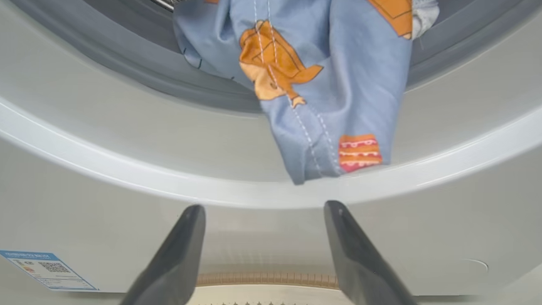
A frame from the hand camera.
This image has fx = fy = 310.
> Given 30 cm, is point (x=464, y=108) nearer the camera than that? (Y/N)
Y
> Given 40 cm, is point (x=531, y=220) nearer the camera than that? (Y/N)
Y
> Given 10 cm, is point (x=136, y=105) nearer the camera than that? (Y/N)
N
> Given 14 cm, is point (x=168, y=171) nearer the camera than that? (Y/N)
N
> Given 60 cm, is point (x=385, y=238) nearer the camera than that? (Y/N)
Y
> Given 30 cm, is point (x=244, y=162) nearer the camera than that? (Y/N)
Y
